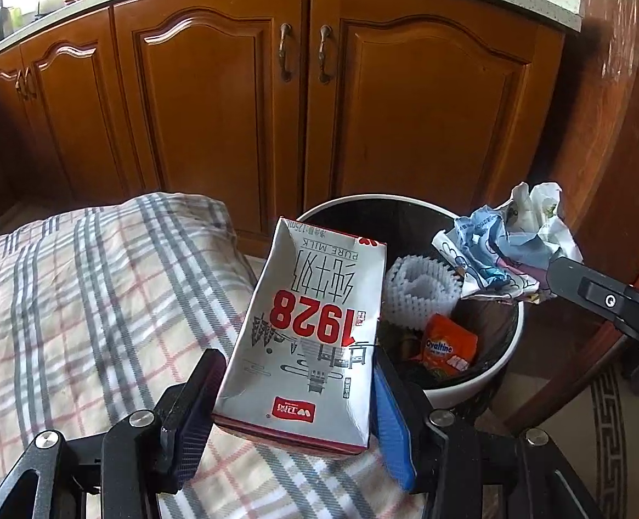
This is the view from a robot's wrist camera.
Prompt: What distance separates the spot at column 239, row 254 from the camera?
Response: Depth: 31.2 centimeters.

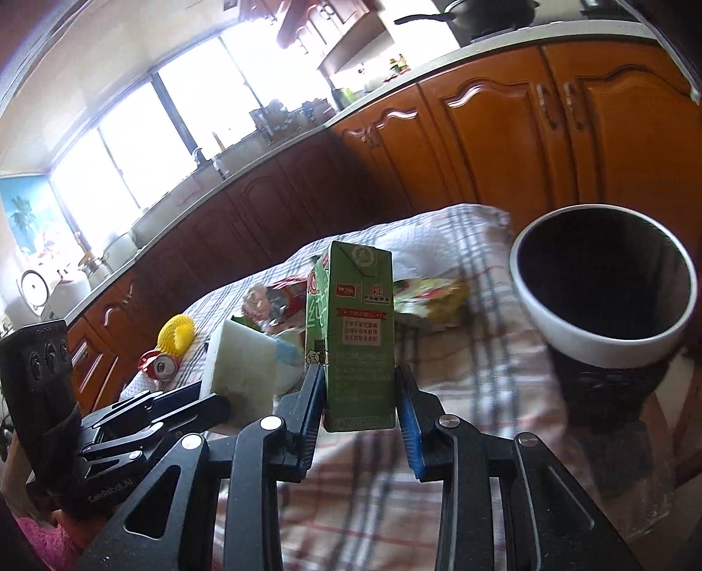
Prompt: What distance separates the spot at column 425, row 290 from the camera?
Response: Depth: 22.2 centimeters.

